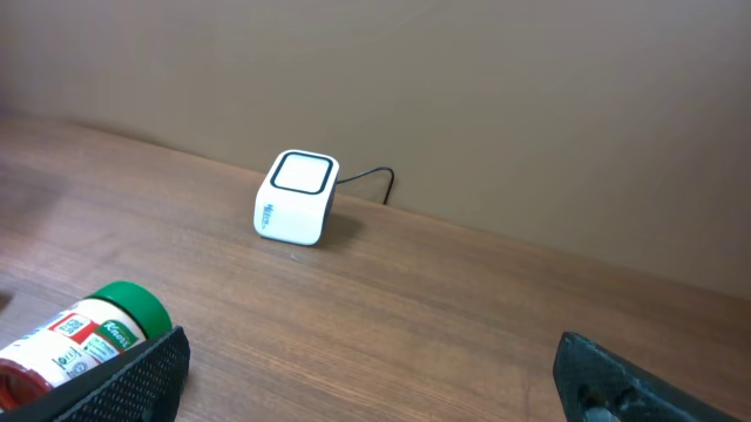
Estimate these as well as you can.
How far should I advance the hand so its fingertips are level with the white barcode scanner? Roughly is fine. about 0.38m
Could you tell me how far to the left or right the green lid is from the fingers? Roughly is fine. left 0.18m
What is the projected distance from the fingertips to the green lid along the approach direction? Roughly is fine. about 0.15m
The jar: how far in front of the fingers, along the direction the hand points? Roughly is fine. about 0.13m
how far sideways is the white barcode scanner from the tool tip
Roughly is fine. left 0.10m
